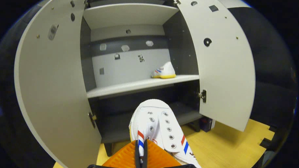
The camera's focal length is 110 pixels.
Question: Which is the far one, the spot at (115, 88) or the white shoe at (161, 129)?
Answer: spot at (115, 88)

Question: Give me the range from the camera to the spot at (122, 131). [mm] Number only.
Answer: 353

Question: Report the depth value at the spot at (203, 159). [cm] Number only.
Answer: 24.6

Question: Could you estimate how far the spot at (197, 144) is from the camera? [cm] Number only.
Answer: 34.7

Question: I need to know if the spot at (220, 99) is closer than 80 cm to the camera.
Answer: yes

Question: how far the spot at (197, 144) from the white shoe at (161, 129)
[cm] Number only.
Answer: 34.9

